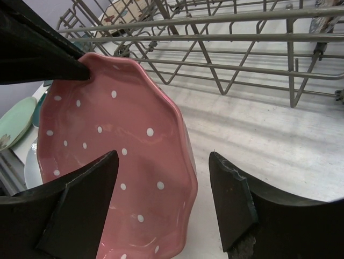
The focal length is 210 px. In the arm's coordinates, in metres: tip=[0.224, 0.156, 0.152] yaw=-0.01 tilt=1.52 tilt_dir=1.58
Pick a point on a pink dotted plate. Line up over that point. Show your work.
Pink dotted plate: pixel (118, 140)
Spot straight below the gripper: (169, 162)
Gap right in the picture: about -0.047 m
Gap up in the picture: about 0.029 m
Picture right, in the arm's axes = (cos(yaw), sin(yaw)) = (cos(-0.01), sin(-0.01)) = (1.000, -0.010)
Picture up, in the arm's axes = (-sin(yaw), cos(yaw)) = (0.010, 1.000)
Move = gap right * picture right + gap up * picture up = -0.047 * (1.000, -0.010) + 0.029 * (0.010, 1.000) = (-0.047, 0.029) m
Goal = tip + move = (0.224, 0.156) + (-0.047, 0.029) = (0.177, 0.185) m
Distance to move = sqrt((-0.047)^2 + 0.029^2) = 0.055 m
Lined up before the move (within 0.02 m)? 0.055 >= 0.02, so no
